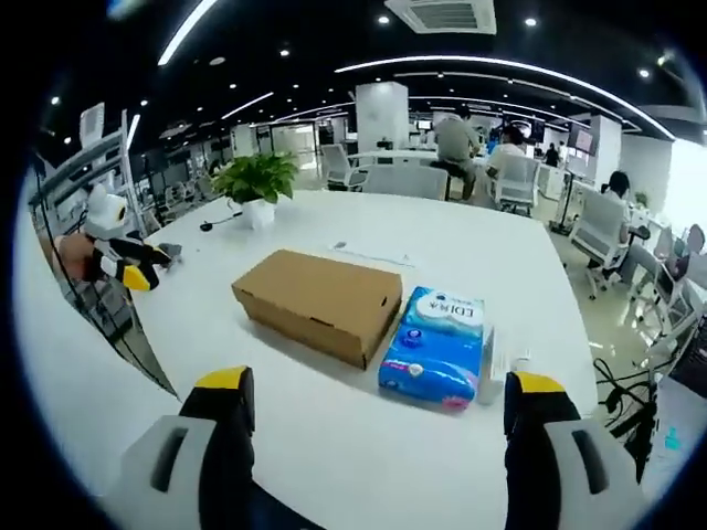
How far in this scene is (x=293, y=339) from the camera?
0.404 m

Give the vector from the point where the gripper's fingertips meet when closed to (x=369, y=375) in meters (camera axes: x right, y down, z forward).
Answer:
(-0.007, 0.109, 0.214)

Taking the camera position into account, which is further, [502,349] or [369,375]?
[369,375]

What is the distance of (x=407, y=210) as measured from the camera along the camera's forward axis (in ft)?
3.160

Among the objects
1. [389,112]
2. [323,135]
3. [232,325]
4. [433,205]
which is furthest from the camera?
[323,135]

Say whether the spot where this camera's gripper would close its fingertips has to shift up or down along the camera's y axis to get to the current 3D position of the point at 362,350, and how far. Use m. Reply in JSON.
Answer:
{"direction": "down", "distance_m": 0.058}

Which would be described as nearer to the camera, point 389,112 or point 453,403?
point 453,403

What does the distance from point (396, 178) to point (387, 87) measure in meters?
4.636

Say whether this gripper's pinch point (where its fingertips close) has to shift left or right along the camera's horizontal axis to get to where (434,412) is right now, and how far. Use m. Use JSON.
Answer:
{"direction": "right", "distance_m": 0.084}

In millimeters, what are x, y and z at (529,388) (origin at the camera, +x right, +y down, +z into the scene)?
(72, 52, 76)

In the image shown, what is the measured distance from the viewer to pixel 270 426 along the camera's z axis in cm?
26.3

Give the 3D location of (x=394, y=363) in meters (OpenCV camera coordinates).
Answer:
(0.037, 0.125, 0.296)

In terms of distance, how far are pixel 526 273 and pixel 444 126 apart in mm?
2318

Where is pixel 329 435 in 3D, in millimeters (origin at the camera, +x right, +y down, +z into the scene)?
(-50, 223, 257)

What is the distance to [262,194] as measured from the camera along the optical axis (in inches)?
32.81

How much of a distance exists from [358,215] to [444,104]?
562.2 cm

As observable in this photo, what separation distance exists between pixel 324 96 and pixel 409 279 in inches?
249.78

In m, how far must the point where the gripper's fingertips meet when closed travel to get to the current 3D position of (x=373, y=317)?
0.199

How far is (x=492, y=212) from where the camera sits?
92.7 cm

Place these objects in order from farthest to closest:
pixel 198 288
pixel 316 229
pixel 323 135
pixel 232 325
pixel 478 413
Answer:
1. pixel 323 135
2. pixel 316 229
3. pixel 198 288
4. pixel 232 325
5. pixel 478 413

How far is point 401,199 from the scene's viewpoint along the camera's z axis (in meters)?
1.106

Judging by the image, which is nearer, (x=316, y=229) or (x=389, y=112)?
(x=316, y=229)

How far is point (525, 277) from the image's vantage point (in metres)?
0.517

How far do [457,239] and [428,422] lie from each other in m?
0.586

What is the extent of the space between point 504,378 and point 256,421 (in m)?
0.356

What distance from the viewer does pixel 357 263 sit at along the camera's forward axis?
0.627m

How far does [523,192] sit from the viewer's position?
6.315 feet
